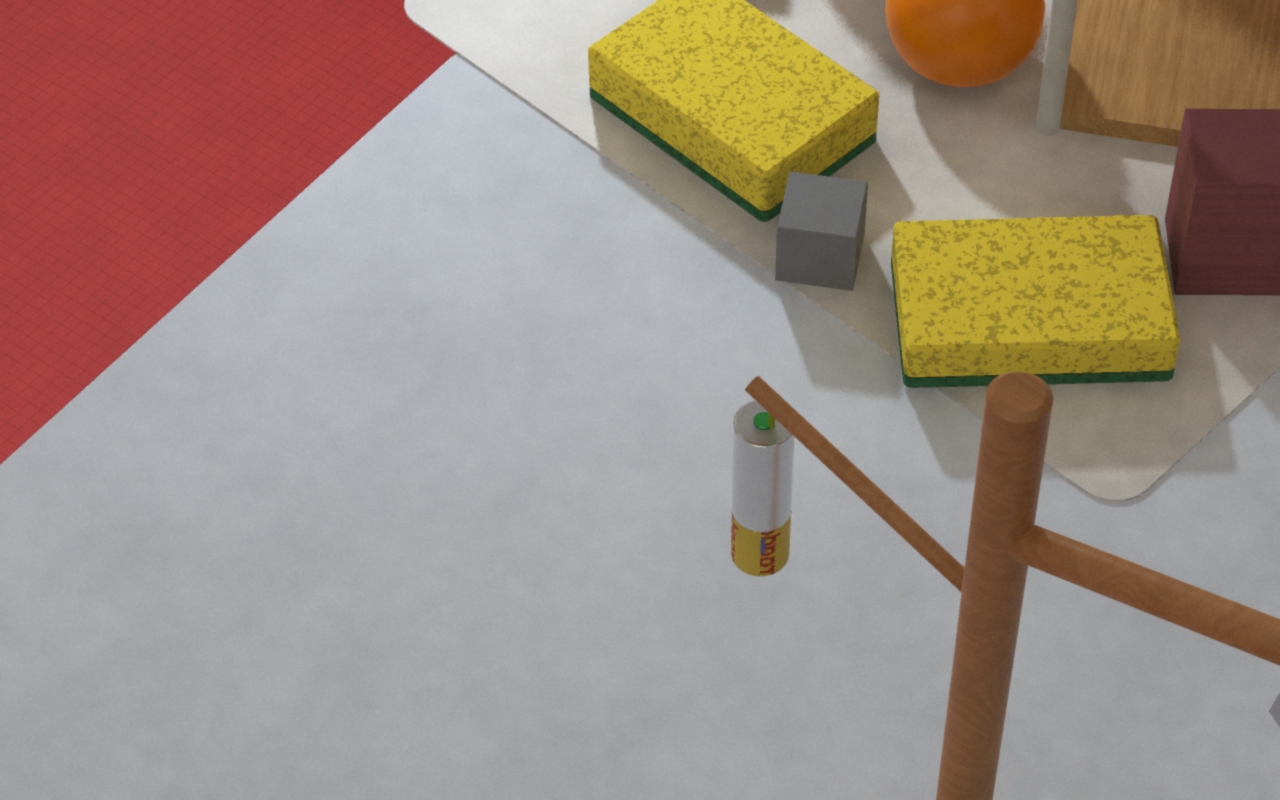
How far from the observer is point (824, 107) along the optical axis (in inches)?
49.80

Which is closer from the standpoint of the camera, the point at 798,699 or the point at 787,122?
the point at 798,699

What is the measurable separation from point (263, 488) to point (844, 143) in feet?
0.98

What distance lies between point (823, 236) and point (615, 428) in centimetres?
12.0

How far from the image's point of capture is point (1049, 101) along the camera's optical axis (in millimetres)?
1279

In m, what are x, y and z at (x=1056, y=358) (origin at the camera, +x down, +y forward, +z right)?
(-0.017, 1.190, 0.170)

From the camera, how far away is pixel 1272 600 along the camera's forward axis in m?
1.14

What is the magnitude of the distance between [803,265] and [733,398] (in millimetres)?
70

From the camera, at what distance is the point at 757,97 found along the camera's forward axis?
1.27 meters

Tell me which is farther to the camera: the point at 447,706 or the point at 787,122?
the point at 787,122

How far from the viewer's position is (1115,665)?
1116mm

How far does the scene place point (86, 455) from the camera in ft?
3.90

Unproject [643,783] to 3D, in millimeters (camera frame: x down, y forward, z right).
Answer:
(143, 1086, 1)

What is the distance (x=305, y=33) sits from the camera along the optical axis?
8.598ft

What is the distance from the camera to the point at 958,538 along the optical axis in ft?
3.79

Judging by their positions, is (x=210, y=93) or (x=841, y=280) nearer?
(x=841, y=280)

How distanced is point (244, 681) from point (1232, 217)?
0.44 m

